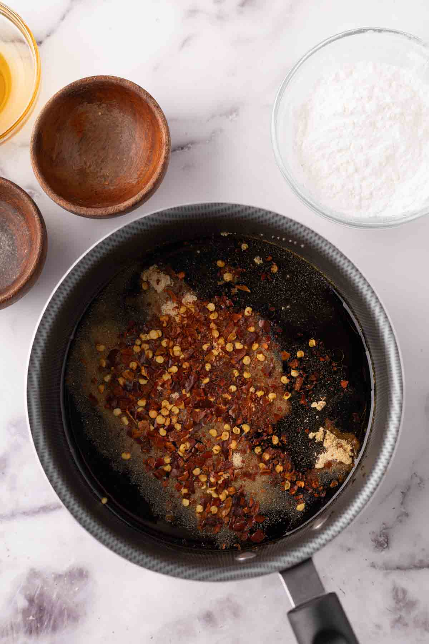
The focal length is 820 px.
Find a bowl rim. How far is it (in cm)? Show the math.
Position in the image: (141, 193)
Opposite edges: (92, 217), (116, 77)
Size in pixels = sqrt((116 - 92)^2 + (217 - 77)^2) = 142 px
Real size ≈ 7.9 cm
Depth = focal length * real size / size in pixels = 820 * 7.9 / 142 = 45.6 cm
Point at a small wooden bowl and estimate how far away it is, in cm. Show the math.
Position in the image: (101, 147)
Opposite edges: (66, 209), (134, 83)
Size in pixels = sqrt((134 - 66)^2 + (209 - 83)^2) = 143 px
Real size ≈ 8.2 cm
Depth = focal length * real size / size in pixels = 820 * 8.2 / 143 = 47.0 cm
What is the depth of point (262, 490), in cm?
47.5
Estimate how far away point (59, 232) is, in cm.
48.0
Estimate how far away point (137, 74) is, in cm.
48.3
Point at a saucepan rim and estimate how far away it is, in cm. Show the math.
Position in the image: (323, 532)
Opposite edges: (138, 563), (344, 256)
Size in pixels = sqrt((344 - 138)^2 + (563 - 256)^2) = 370 px
Real size ≈ 19.7 cm
Depth = focal length * real size / size in pixels = 820 * 19.7 / 370 = 43.7 cm
